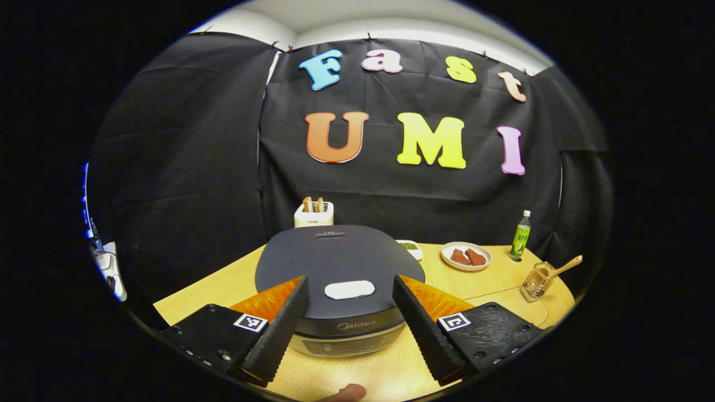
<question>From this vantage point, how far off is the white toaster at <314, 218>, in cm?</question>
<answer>The white toaster at <314, 218> lies at roughly 51.0 cm from the camera.</answer>
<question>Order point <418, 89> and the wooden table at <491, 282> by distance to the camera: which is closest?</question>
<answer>Checking point <418, 89> against the wooden table at <491, 282>, the one with less depth is the wooden table at <491, 282>.</answer>
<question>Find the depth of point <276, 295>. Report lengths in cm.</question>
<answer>The scene depth at point <276, 295> is 10.2 cm.</answer>
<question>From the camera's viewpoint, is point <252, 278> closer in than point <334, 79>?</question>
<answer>yes</answer>
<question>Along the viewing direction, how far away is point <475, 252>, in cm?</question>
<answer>Along the camera's viewing axis, point <475, 252> is 51.5 cm out.</answer>
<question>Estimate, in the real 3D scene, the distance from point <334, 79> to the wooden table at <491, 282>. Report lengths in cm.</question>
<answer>Between point <334, 79> and the wooden table at <491, 282>, the distance is 115.2 cm.</answer>
